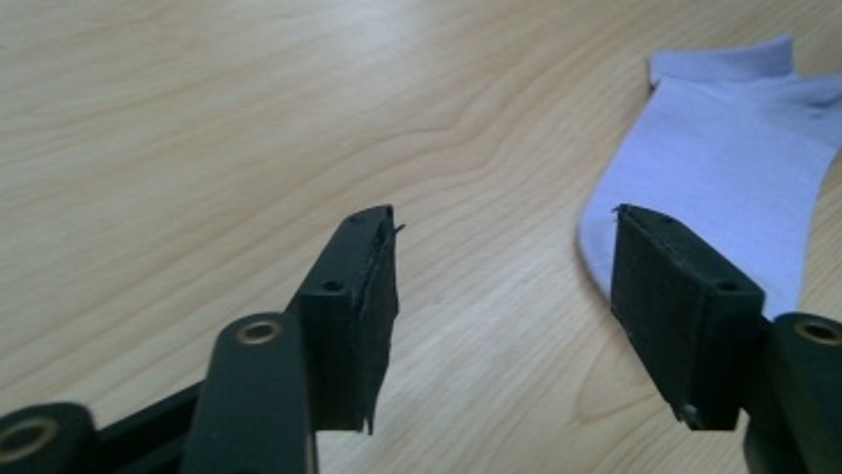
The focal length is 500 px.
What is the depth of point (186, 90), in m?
0.219
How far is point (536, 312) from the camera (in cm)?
17.4
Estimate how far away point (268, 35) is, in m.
0.242
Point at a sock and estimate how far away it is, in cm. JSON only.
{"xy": [744, 129], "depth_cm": 22.6}
